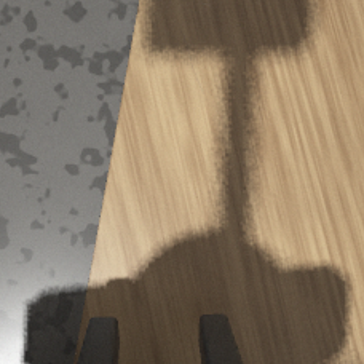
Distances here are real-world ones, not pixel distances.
[INFO] Distance (pixel (197, 72), pixel (195, 260)): 7.8cm
[INFO] Distance (pixel (9, 248), pixel (165, 7)): 11.8cm
[INFO] depth at pixel (9, 248): 13.7cm
[INFO] viewer distance to pixel (64, 150): 14.4cm
[INFO] estimated depth of pixel (197, 72): 15.8cm
[INFO] lens-to-pixel (168, 154) distance: 15.3cm
[INFO] lens-to-pixel (260, 246) distance: 15.5cm
[INFO] true distance pixel (168, 154) to pixel (260, 246): 5.4cm
